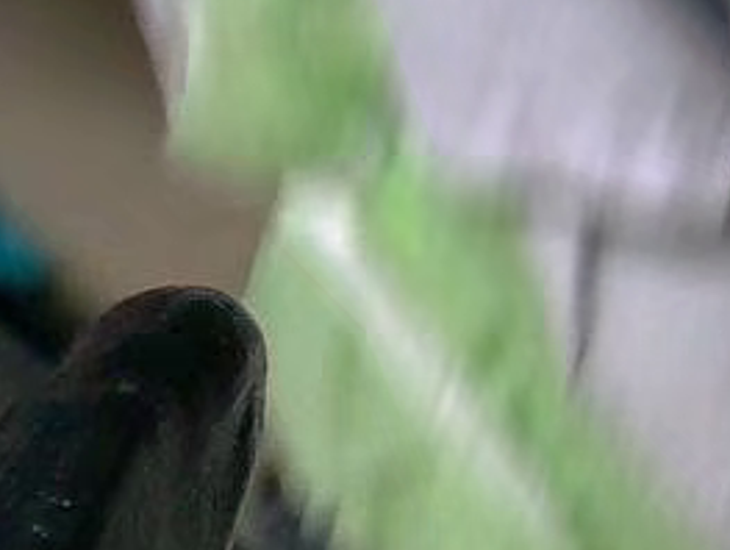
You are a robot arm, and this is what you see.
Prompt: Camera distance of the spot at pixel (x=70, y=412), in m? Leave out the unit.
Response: 0.076

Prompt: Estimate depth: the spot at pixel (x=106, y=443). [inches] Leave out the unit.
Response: 2.9

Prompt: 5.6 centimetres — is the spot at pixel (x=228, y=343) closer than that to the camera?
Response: No.

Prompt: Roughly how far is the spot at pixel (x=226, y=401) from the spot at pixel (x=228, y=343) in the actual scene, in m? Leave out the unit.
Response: 0.006

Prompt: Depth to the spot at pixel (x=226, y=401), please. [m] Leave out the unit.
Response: 0.093

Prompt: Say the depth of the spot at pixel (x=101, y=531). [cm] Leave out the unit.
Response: 6.8

